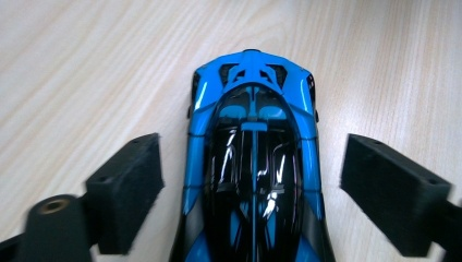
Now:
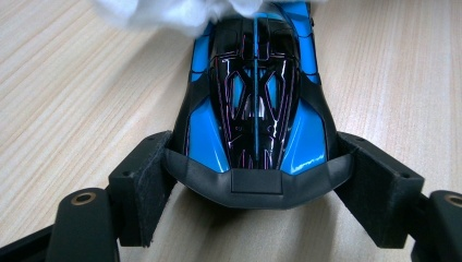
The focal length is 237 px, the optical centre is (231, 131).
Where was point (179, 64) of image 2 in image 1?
[176, 143]
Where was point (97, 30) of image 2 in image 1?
[90, 94]
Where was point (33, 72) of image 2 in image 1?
[23, 147]
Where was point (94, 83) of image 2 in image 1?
[87, 163]
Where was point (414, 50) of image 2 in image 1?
[426, 132]
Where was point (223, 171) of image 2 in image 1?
out of view
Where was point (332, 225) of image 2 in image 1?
out of view
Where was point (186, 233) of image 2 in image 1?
out of view
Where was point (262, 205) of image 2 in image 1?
out of view
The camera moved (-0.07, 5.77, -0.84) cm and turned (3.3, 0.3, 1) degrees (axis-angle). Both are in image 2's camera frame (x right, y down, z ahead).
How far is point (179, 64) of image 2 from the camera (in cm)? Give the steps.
Match in image 1: (176, 143)
Lens distortion: small
Corrected for the turn = (176, 143) rotated by (-3.3, -0.3, -1) degrees = (175, 158)
Shift in y = 158 − 64 = 94 px
Pixels from centre = 158 − 131 = 27 px
Depth = (focal length × move down − pixels from centre × move ahead) ÷ shift = (237 × 5.77 − 27 × (-0.84)) ÷ 94 = (1367.49 − (-22.68)) ÷ 94 = 1390.17 ÷ 94 = 14.8 cm
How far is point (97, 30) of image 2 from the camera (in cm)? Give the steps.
Match in image 1: (90, 94)
Lens distortion: small
Corrected for the turn = (90, 94) rotated by (-3.3, -0.3, -1) degrees = (89, 110)
Shift in y = 110 − 30 = 80 px
Pixels from centre = 110 − 131 = -21 px
Depth = (focal length × move down − pixels from centre × move ahead) ÷ shift = (237 × 5.77 − (-21) × (-0.84)) ÷ 80 = (1367.49 − 17.64) ÷ 80 = 1349.85 ÷ 80 = 16.9 cm
